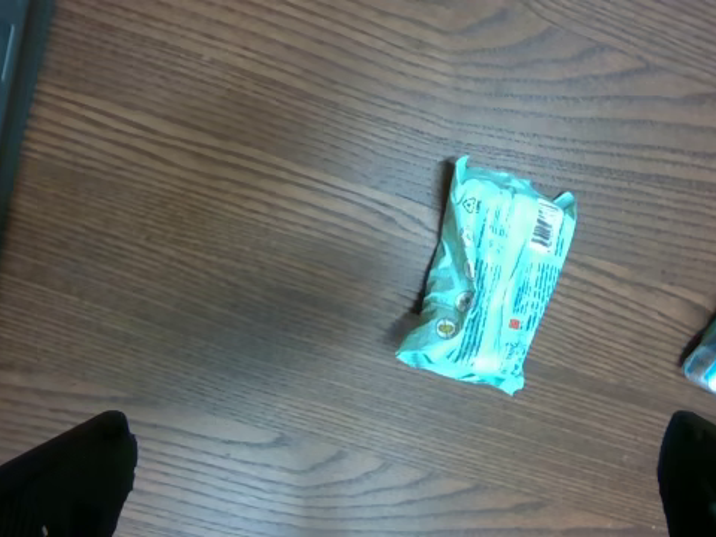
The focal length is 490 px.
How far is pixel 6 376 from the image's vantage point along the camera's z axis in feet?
0.959

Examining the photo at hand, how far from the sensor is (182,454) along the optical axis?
0.304 meters

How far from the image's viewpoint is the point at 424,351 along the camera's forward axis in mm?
266

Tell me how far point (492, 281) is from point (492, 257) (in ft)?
0.043

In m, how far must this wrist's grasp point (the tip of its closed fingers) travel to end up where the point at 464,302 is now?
0.183

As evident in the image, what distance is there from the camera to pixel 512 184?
0.896ft

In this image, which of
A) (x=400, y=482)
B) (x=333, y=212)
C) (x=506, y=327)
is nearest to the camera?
(x=506, y=327)

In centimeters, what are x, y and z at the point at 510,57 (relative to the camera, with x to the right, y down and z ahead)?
(8.9, -12.3, 27.8)

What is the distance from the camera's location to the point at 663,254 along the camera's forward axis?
30.0 centimetres

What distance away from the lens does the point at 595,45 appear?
280mm

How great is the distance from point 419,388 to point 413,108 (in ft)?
0.560

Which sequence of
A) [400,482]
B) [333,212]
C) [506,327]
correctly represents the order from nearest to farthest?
[506,327] < [333,212] < [400,482]

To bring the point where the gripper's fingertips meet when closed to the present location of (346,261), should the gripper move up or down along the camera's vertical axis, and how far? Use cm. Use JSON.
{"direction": "up", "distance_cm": 3.8}

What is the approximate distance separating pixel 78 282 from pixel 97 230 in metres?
0.033

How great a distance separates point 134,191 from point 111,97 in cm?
5.2

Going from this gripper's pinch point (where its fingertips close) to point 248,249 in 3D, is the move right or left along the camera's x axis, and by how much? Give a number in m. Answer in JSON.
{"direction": "left", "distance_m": 0.066}

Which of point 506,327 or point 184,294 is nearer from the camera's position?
point 506,327

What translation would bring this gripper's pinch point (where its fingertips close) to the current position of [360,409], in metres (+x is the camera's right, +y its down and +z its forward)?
(-0.001, 0.055, 0.210)

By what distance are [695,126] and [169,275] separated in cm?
33.2

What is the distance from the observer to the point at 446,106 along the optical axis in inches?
11.04

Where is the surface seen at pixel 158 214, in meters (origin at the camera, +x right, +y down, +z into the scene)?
(-0.114, -0.031, 0.282)

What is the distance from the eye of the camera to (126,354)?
0.962 feet

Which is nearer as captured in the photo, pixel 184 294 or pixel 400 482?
pixel 184 294

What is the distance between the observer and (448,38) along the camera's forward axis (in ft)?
0.902

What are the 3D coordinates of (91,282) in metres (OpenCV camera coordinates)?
(-0.155, 0.008, 0.286)

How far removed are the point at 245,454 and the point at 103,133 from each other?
0.208m

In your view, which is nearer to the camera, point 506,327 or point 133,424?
point 506,327
